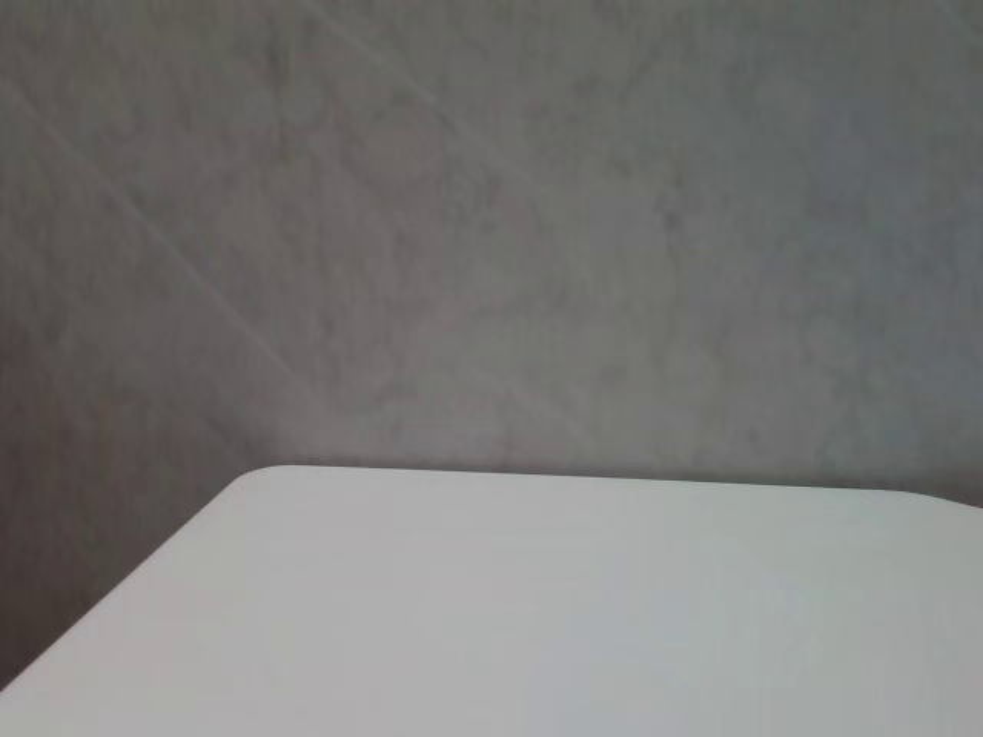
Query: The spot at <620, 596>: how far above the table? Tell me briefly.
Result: Its height is 0 millimeters.
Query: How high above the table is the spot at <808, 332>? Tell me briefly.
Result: It's 88 millimeters up.
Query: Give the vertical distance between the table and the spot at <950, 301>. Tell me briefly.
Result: It's 105 millimeters up.
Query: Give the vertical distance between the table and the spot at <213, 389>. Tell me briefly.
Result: It's 48 millimeters up.
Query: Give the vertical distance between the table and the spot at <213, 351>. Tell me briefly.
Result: It's 73 millimeters up.
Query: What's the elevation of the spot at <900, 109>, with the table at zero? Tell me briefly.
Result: It's 204 millimeters up.
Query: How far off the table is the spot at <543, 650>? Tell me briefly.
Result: It's 0 millimeters up.
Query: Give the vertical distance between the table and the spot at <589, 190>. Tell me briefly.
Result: It's 167 millimeters up.
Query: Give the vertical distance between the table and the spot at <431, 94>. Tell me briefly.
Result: Its height is 219 millimeters.
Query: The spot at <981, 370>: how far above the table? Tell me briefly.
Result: Its height is 67 millimeters.
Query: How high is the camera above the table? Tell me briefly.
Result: The camera is at 216 millimeters.
